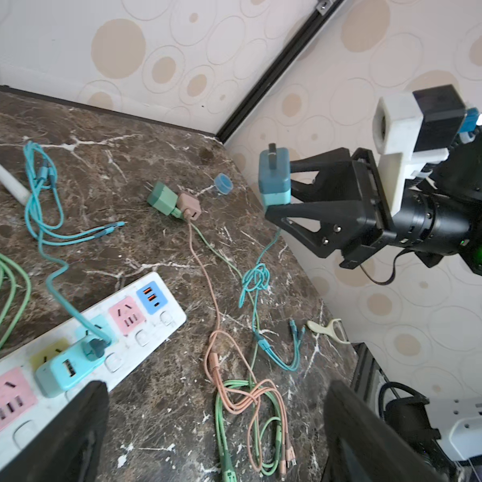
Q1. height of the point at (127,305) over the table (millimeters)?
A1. Its height is 30mm.

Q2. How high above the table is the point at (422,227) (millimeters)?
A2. It's 299mm up.

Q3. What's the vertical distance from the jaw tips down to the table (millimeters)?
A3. The drop is 235mm.

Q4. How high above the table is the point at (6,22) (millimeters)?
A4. Its height is 68mm.

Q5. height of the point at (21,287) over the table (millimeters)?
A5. Its height is 0mm.

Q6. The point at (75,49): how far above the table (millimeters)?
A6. Its height is 68mm.

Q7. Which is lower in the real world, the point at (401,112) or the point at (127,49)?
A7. It's the point at (127,49).

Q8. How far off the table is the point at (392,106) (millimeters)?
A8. Its height is 332mm.

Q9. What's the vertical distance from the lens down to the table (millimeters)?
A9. It's 316mm up.

